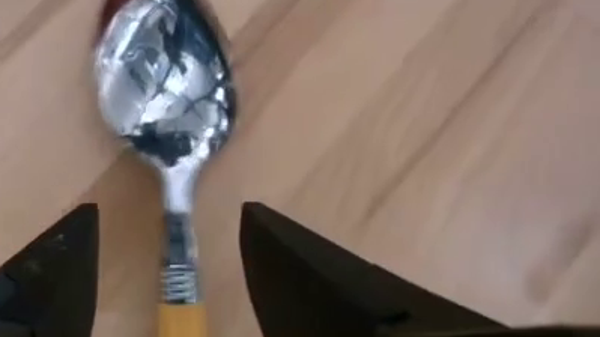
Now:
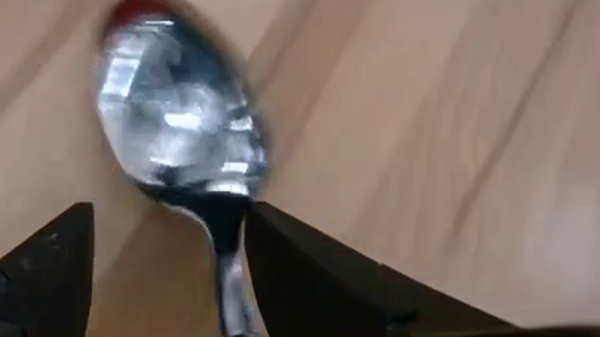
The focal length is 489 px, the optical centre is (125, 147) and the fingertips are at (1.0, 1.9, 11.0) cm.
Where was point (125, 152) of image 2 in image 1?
[111, 102]
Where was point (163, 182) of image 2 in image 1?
[139, 134]
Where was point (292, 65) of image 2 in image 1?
[267, 51]
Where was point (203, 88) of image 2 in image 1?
[189, 58]
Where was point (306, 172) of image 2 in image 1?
[259, 143]
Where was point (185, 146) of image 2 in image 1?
[165, 106]
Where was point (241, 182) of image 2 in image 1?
[205, 143]
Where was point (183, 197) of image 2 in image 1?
[154, 148]
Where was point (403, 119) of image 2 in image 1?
[351, 113]
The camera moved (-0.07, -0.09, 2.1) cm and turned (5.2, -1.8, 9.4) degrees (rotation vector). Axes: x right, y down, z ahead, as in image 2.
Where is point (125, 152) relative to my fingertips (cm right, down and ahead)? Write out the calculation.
Match in image 1: (111, 102)
Lens distortion: small
Corrected for the turn = (111, 102) rotated by (-5.2, 1.8, -9.4) degrees = (123, 148)
Shift in y = 148 - 152 = -4 px, too small to triangulate
Estimated depth ≈ 11.2 cm
Right of the camera = (x - centre x) * depth / focal length = (125 - 125) * 11.2 / 489 = 0.0 cm
Down from the camera = (y - centre y) * depth / focal length = (152 - 147) * 11.2 / 489 = 0.1 cm
Offset = (right, down, depth) - fingertips = (0.0, 0.1, 11.2) - (1.0, 1.9, 11.0) = (-1.0, -1.8, 0.2) cm
Between the fingers? maybe
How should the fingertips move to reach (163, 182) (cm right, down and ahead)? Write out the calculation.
Match in image 1: (139, 134)
Lens distortion: small
Corrected for the turn = (139, 134) rotated by (-5.2, 1.8, -9.4) degrees = (156, 175)
Shift in x = 156 - 163 = -7 px, too small to triangulate
Estimated depth ≈ 11.1 cm
Right of the camera = (x - centre x) * depth / focal length = (163 - 125) * 11.1 / 489 = 0.9 cm
Down from the camera = (y - centre y) * depth / focal length = (182 - 147) * 11.1 / 489 = 0.8 cm
Offset = (right, down, depth) - fingertips = (0.9, 0.8, 11.1) - (1.0, 1.9, 11.0) = (-0.1, -1.1, 0.1) cm
Between the fingers? maybe
